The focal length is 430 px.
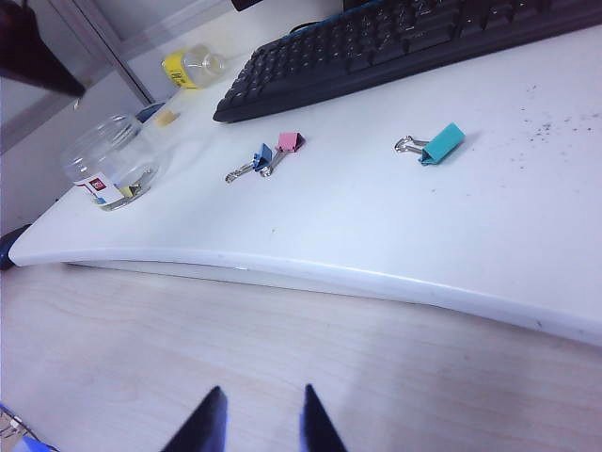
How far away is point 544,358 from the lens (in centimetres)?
21.1

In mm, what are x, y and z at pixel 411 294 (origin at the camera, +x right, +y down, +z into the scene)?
(52, 35, 213)

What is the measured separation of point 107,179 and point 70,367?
0.191m

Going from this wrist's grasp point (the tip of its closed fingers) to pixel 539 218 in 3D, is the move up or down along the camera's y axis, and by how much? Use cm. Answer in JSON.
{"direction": "up", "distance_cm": 4.0}

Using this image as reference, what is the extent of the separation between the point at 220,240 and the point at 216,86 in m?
0.430

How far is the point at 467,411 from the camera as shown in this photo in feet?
0.688

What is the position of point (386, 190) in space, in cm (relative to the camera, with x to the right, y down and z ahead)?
(5.0, -2.1, 27.1)

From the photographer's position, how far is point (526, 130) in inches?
9.75

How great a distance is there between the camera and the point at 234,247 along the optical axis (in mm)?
310

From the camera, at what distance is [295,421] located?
251 millimetres

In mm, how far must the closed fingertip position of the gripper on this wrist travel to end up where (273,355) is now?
208

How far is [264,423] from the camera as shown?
0.855 feet

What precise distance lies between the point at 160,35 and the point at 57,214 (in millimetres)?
430

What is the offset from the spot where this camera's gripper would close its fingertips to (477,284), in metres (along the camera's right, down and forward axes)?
(0.084, -0.011, 0.094)

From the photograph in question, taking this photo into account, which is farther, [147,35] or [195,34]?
[147,35]

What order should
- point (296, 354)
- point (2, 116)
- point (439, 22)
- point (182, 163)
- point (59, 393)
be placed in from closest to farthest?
point (296, 354), point (439, 22), point (59, 393), point (182, 163), point (2, 116)

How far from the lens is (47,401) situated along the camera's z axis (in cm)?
38.4

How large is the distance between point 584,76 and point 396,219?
5.70 inches

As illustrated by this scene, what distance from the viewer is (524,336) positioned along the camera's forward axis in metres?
0.223

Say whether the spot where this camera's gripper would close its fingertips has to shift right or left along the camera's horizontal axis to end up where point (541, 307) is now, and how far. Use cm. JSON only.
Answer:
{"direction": "right", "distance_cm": 10.1}

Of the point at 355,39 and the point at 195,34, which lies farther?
the point at 195,34

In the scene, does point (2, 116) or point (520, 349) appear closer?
point (520, 349)

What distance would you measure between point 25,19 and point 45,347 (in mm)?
325

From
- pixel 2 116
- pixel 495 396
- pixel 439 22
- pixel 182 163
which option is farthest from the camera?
pixel 2 116

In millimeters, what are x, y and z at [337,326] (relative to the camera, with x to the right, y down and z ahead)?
(21, 68, 287)

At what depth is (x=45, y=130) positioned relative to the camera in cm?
82.4

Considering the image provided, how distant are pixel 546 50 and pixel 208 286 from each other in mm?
327
